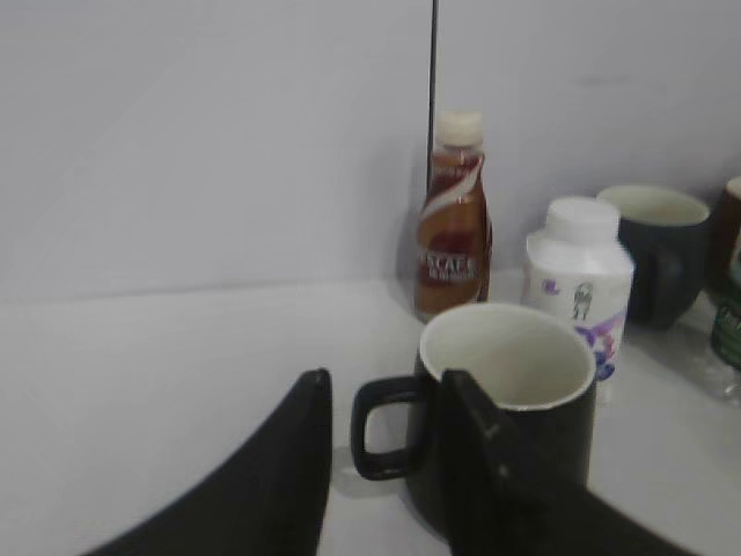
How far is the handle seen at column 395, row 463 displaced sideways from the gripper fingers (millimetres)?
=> 9 to the right
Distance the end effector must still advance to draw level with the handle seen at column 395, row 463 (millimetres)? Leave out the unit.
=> 125
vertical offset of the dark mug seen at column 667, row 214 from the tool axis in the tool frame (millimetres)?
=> 54 down
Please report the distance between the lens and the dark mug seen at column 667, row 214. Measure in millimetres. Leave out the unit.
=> 442
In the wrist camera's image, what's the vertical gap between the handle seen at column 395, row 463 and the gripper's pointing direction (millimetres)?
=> 122 down
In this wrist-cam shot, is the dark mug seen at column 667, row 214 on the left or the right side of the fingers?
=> right
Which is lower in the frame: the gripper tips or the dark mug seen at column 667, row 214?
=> the gripper tips
